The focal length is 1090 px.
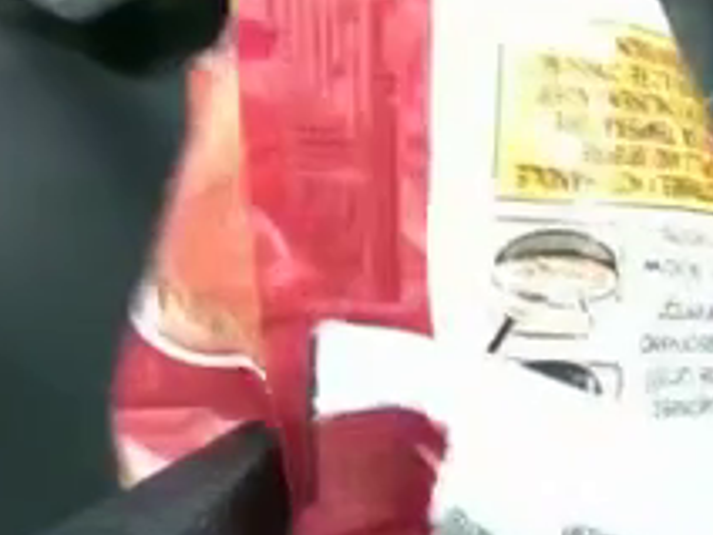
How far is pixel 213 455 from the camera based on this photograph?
98 mm

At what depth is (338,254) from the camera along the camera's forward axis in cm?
10.2

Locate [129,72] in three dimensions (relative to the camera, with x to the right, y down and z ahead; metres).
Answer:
(-0.088, -0.077, 0.454)

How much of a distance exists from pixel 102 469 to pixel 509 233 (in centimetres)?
24.5

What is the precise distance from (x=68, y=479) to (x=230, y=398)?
22.6 cm

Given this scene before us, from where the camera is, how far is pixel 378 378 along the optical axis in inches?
3.80

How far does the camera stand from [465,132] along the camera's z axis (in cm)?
10.1

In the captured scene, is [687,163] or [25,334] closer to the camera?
[687,163]

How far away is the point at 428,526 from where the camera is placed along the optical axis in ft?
0.309

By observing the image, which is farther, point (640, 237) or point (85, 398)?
point (85, 398)

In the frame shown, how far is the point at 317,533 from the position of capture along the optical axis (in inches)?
3.94

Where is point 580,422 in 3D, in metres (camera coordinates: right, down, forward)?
(0.019, 0.013, 0.092)

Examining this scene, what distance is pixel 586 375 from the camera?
9.4 centimetres

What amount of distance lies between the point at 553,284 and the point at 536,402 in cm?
1.1

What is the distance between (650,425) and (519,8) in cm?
4.2

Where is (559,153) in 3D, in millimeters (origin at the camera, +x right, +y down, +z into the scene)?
(19, -11, 101)

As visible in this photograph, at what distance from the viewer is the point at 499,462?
0.090 meters

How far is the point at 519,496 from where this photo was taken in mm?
89

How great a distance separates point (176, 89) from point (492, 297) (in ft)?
1.151
